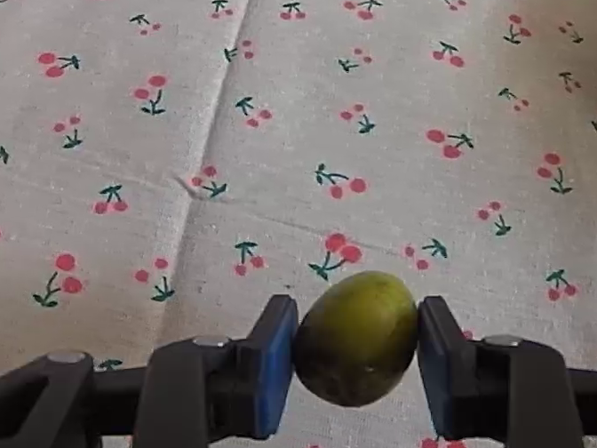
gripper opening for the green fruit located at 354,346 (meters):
0.024
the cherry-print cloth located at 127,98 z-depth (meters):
0.231
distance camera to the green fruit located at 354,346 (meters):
0.132
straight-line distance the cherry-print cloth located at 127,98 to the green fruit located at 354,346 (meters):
0.143
